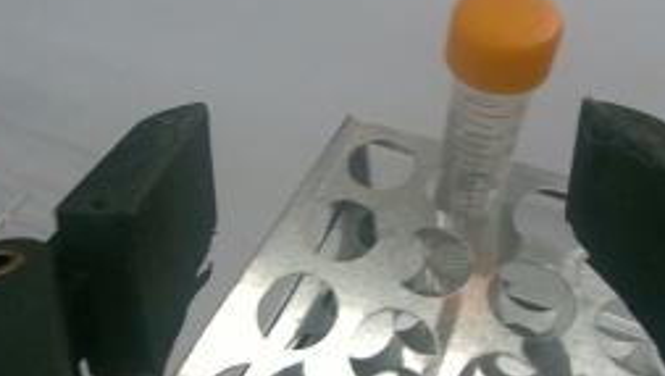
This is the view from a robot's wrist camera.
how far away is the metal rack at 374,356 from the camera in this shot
12.0 cm
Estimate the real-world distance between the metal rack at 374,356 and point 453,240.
3.3 cm
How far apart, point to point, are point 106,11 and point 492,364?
32.2 cm
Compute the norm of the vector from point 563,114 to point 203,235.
20.7 cm
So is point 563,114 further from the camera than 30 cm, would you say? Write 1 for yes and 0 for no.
0
